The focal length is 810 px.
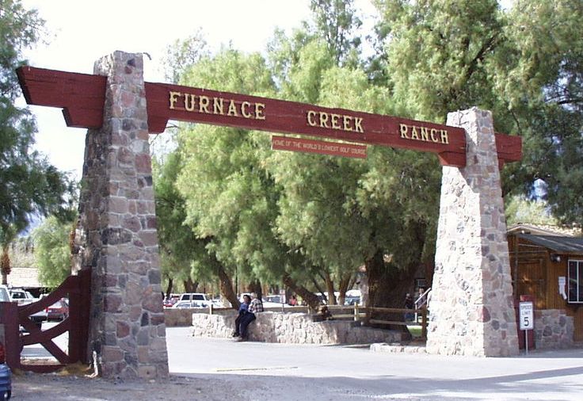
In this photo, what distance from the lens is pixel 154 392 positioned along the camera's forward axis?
12.2 m

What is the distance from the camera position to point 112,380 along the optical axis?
13234 mm

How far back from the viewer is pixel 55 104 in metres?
13.6

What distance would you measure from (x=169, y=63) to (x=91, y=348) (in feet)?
89.8

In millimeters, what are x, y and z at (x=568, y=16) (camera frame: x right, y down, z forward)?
(7665, -5099, 22312)

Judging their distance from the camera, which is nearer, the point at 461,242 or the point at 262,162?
the point at 461,242

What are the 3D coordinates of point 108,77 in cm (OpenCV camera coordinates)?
(-323, -218, 1426)

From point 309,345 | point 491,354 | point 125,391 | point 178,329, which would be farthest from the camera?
point 178,329

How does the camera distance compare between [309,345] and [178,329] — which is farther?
[178,329]

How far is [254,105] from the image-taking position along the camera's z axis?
16297 millimetres

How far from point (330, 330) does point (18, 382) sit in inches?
537

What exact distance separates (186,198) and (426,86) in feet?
37.4

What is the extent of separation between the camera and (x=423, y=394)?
12.8 metres

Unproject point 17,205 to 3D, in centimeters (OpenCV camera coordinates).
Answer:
(-458, 9, 1349)

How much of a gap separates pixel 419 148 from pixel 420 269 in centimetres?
2155

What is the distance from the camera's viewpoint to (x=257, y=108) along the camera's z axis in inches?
643

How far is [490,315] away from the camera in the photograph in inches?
740

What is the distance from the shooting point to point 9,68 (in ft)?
46.1

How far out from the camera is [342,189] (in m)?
23.4

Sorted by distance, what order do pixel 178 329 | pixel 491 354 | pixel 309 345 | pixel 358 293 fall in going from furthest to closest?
pixel 358 293 → pixel 178 329 → pixel 309 345 → pixel 491 354

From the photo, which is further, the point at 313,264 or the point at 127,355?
the point at 313,264

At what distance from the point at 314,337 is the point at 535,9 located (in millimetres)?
11793

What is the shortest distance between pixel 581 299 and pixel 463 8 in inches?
358
